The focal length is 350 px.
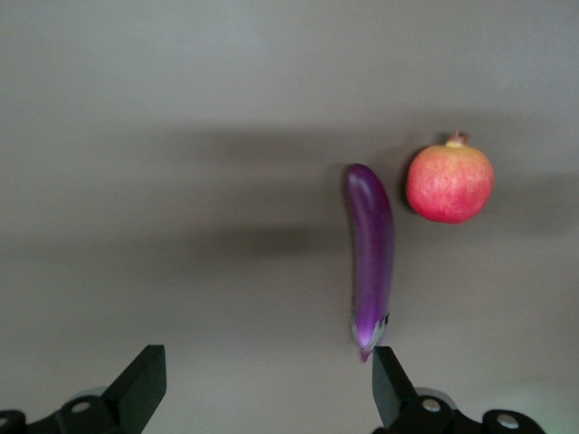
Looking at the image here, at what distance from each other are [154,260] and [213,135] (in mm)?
144

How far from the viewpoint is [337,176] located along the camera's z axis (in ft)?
1.180

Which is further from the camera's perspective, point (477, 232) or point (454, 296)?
point (454, 296)

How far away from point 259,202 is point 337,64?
5.90 inches

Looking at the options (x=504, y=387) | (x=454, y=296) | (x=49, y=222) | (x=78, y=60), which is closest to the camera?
(x=78, y=60)

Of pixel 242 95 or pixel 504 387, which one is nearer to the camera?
pixel 242 95

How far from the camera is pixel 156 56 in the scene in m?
0.296

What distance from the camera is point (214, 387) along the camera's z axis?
0.431m

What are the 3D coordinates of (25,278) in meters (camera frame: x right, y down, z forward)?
(-0.266, 0.057, 0.346)

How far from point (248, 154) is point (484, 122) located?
0.809ft

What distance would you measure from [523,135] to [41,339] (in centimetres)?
56.2

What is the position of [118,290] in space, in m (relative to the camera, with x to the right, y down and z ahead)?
(-0.182, 0.073, 0.366)

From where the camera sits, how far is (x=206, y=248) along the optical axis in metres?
0.365

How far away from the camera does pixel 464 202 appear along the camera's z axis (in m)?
0.321

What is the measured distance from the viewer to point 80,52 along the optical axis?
0.287 meters

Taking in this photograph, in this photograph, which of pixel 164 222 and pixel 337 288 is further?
pixel 337 288

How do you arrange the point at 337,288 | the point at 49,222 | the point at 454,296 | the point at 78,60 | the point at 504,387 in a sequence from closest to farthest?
the point at 78,60, the point at 49,222, the point at 337,288, the point at 454,296, the point at 504,387

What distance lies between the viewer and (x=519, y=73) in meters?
0.349

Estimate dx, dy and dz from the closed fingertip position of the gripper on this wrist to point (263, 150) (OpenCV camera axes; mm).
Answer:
(-17, -130, 174)

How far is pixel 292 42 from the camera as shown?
12.15 inches

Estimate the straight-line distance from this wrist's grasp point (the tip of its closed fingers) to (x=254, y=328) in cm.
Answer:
25.6

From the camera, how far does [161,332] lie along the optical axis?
392 millimetres

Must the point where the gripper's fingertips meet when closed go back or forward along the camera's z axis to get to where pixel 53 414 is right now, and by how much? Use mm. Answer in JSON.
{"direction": "back", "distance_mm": 61}

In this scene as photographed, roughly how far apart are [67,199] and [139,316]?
5.61 inches

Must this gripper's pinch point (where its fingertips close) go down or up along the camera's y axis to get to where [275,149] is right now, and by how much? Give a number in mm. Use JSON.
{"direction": "up", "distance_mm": 131}

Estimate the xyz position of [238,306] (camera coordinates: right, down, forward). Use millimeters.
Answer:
(-61, 96, 395)

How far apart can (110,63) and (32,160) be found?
11.3 centimetres
